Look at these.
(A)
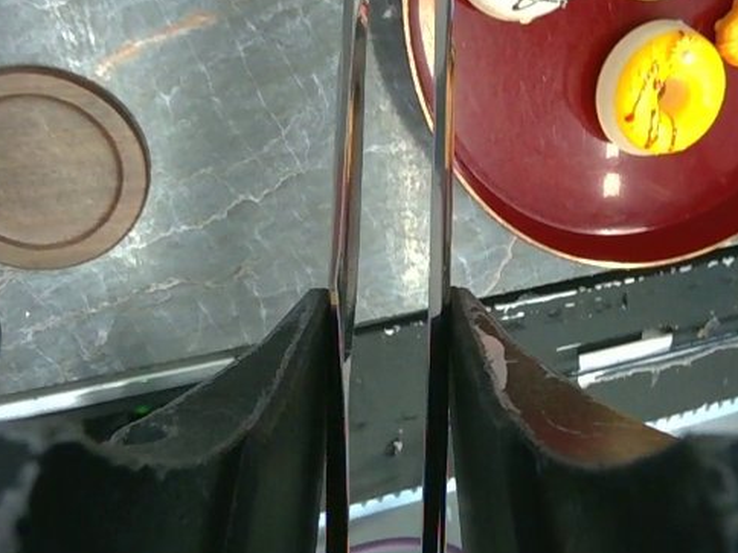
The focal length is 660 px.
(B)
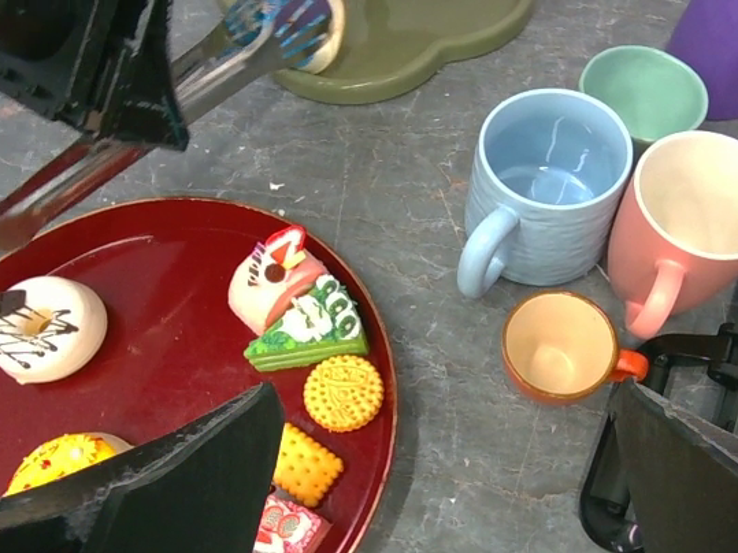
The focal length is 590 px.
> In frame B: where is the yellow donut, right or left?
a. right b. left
b
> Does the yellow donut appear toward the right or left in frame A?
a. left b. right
b
